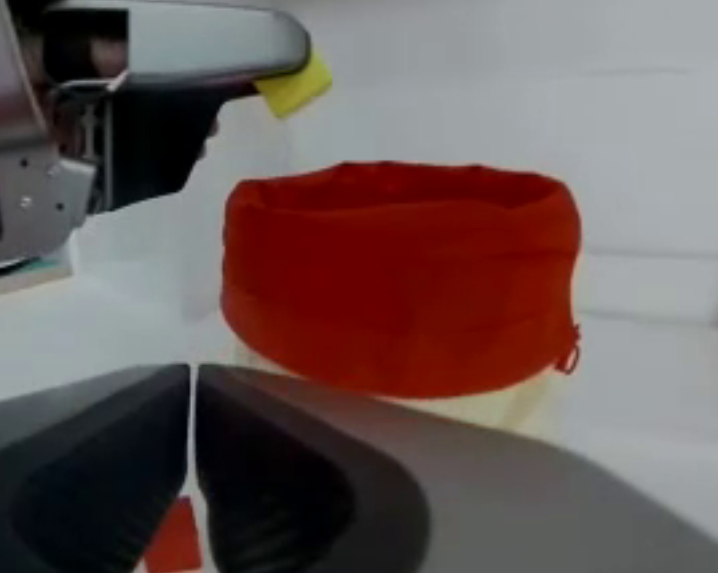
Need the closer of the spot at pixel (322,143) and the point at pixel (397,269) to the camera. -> point at pixel (397,269)
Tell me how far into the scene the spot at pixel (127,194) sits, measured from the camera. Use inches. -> 6.7
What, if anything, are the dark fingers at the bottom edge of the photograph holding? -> The dark fingers do not appear to be holding anything, as their tips are nearly closed with nothing visible between them.
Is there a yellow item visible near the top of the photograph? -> Yes, a yellow item is visible near the top of the photograph.
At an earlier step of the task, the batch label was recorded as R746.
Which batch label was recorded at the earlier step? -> The batch label recorded at the earlier step was R746.
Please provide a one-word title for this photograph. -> Robotics
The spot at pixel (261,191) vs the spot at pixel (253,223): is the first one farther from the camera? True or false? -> true
